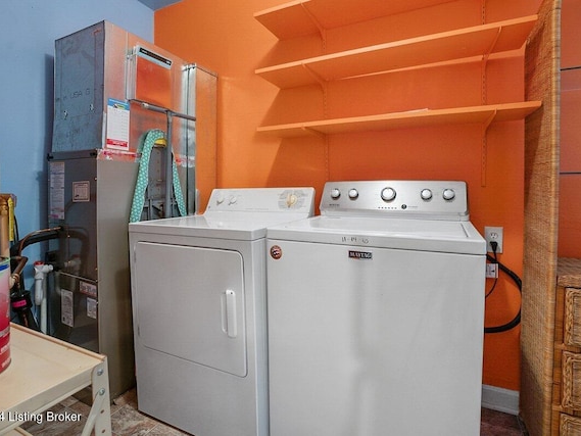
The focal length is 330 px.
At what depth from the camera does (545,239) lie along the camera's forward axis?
127cm

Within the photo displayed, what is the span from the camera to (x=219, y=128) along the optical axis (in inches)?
97.4

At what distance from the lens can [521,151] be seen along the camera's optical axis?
1640 millimetres

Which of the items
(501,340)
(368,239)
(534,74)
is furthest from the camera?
(501,340)

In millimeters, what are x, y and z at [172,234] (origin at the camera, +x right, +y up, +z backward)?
(-536, -74, -1507)

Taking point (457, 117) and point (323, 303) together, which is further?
point (457, 117)

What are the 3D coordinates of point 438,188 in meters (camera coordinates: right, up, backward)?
(0.74, 0.15, -1.65)

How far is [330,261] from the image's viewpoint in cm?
124

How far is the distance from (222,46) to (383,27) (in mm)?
1184

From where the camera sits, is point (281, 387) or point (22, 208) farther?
point (22, 208)

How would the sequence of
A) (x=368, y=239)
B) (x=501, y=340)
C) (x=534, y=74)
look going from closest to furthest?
(x=368, y=239)
(x=534, y=74)
(x=501, y=340)

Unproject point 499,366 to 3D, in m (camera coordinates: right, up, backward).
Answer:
(1.08, -0.77, -1.71)

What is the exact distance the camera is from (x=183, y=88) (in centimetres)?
222

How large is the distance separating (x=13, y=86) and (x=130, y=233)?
1116 millimetres

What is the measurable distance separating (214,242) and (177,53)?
6.56ft

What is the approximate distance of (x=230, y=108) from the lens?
95.7 inches

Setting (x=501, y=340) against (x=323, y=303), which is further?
(x=501, y=340)

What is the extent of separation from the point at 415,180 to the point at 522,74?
0.71 m

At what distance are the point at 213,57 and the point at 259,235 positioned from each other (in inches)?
69.5

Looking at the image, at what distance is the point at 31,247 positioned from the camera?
192cm

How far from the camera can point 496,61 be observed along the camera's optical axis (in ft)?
5.49

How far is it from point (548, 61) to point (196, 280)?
1.65 m

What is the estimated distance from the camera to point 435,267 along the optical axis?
109 cm
